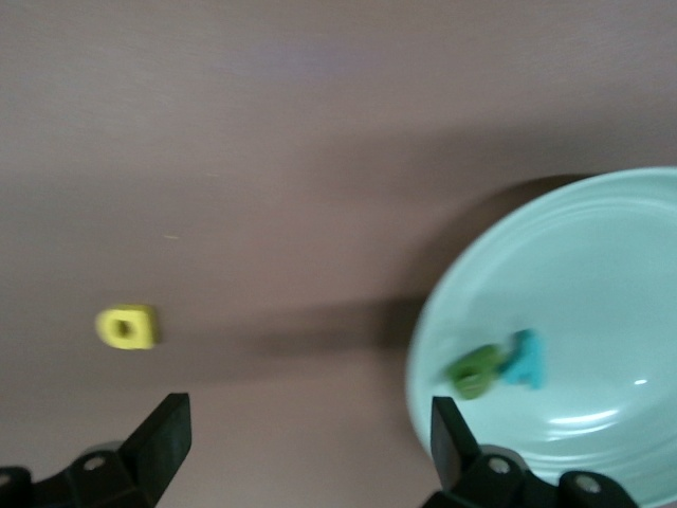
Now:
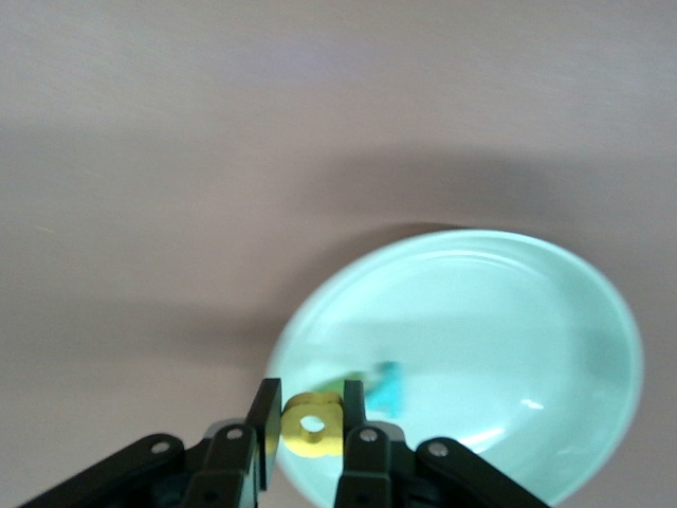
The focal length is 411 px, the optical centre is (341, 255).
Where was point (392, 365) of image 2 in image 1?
[529, 333]
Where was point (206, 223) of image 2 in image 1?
[327, 213]
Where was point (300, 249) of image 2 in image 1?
[422, 225]
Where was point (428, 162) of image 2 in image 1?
[547, 114]
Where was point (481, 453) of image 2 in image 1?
[635, 420]
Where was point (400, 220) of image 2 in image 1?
[522, 180]
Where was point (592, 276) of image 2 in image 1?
out of view
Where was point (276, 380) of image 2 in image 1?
on the gripper
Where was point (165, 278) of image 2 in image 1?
[291, 274]
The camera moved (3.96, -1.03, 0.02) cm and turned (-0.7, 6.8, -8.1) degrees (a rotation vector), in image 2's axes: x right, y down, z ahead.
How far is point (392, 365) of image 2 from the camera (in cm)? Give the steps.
Same point in image 1: (529, 333)
Lens distortion: small
Without the rotation = (529, 333) rotated by (0.7, -6.8, 8.1) degrees = (461, 346)
Shift in x = 461 - 392 = 69 px
Pixels from centre = 461 - 341 = 120 px
Depth = (focal length * move right - pixels from centre * move ahead) / shift = (411 * 3.96 - 120 * 0.02) / 69 = (1627.56 - 2.4) / 69 = 1625.16 / 69 = 23.6 cm
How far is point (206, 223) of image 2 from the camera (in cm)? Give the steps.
Same point in image 1: (327, 213)
Lens distortion: small
Without the rotation = (327, 213) rotated by (0.7, -6.8, 8.1) degrees = (284, 202)
Shift in x = 284 - 206 = 78 px
Pixels from centre = 284 - 341 = -57 px
Depth = (focal length * move right - pixels from centre * move ahead) / shift = (411 * 3.96 - (-57) * 0.02) / 78 = (1627.56 - (-1.14)) / 78 = 1628.7 / 78 = 20.9 cm
